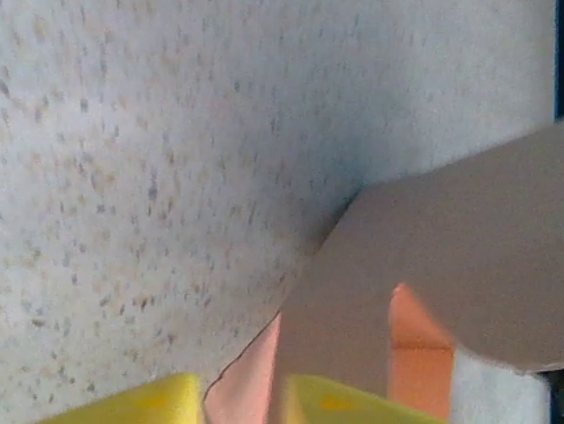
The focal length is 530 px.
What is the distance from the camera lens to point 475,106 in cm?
45.5

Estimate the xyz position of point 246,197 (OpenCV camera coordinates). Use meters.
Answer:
(-0.015, -0.006, 0.226)

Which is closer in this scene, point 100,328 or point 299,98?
point 100,328

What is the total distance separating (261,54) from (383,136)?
118 millimetres

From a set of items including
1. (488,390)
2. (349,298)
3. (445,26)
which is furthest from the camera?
(488,390)

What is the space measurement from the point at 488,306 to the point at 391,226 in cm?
7.6

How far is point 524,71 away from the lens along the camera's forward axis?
0.57 m

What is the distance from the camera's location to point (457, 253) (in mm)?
179

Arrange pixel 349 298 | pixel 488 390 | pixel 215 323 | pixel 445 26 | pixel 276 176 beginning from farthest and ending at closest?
pixel 488 390 → pixel 445 26 → pixel 276 176 → pixel 215 323 → pixel 349 298

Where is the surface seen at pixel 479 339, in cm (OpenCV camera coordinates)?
(5.3, 3.4, 14.7)

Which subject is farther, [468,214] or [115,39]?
[468,214]

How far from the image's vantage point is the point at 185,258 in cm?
19.9

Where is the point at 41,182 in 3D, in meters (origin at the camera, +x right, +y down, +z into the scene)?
(-0.072, -0.009, 0.151)

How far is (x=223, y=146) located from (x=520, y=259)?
0.376 feet

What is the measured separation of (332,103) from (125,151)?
0.439 ft

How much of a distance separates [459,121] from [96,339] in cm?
34.4

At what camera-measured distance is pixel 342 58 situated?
0.933 feet

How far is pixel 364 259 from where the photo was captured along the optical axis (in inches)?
8.33

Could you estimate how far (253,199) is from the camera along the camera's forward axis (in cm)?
22.9

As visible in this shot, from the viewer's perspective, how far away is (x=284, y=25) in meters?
0.24

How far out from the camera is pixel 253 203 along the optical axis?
0.752 feet

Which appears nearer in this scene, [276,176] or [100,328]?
[100,328]
